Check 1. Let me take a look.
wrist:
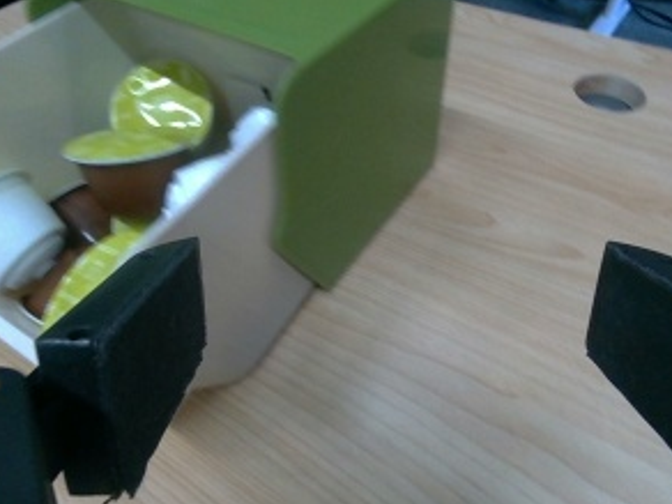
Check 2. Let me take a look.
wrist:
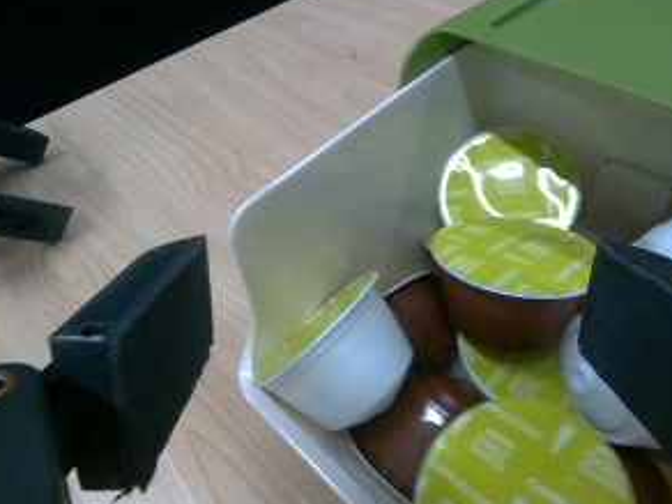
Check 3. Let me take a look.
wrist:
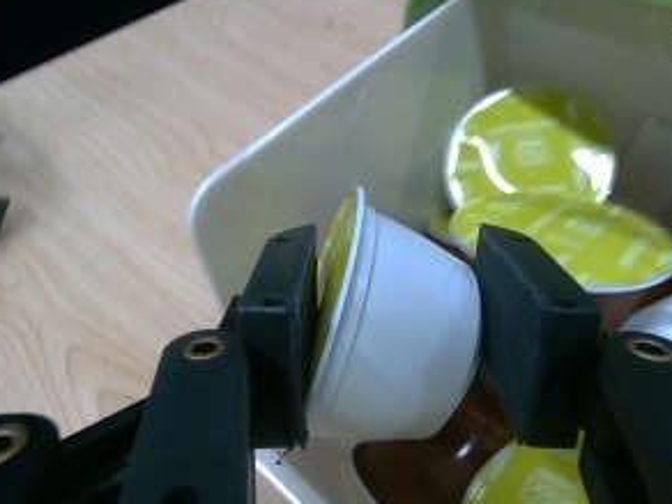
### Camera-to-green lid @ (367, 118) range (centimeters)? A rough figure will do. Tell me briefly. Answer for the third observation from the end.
I'd estimate 21 centimeters.

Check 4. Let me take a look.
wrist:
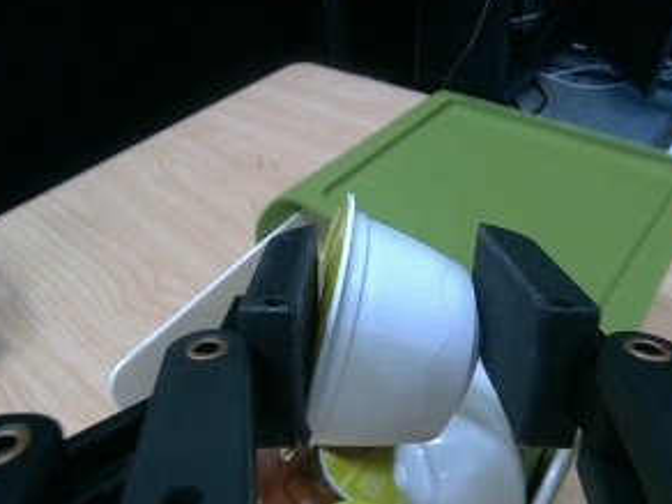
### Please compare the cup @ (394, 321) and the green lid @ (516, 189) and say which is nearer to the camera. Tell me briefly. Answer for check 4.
The cup is closer.

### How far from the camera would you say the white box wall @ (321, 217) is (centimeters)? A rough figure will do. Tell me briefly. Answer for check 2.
Roughly 17 centimeters.

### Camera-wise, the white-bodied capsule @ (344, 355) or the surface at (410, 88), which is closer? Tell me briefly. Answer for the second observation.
The white-bodied capsule @ (344, 355) is nearer the lens.

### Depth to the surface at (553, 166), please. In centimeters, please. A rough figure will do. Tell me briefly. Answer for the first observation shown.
The camera is 31 centimeters from the surface at (553, 166).

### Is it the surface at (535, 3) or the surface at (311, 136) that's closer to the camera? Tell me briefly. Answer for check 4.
The surface at (311, 136), I think.

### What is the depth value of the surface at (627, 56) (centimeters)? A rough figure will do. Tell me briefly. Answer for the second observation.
15 centimeters.

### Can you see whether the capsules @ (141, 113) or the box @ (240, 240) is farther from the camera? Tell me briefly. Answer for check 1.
That's the capsules.

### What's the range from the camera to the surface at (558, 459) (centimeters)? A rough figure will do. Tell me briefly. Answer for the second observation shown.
The camera is 12 centimeters from the surface at (558, 459).

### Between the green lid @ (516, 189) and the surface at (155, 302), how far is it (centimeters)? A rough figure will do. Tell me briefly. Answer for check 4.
About 26 centimeters.

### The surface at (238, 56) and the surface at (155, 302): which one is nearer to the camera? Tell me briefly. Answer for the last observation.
The surface at (155, 302), it seems.

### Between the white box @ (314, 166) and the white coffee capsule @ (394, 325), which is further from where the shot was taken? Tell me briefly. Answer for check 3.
The white box.

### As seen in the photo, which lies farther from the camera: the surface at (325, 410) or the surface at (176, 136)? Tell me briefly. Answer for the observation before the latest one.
The surface at (176, 136) is further away.

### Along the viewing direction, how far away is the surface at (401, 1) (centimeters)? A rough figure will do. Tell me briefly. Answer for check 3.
About 40 centimeters from the camera.

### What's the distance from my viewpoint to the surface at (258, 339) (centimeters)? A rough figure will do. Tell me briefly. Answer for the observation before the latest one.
Close to 7 centimeters.

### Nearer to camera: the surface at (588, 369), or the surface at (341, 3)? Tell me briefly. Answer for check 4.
The surface at (588, 369) is nearer.

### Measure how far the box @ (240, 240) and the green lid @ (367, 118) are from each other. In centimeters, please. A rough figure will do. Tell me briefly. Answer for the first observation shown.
It comes to 8 centimeters.

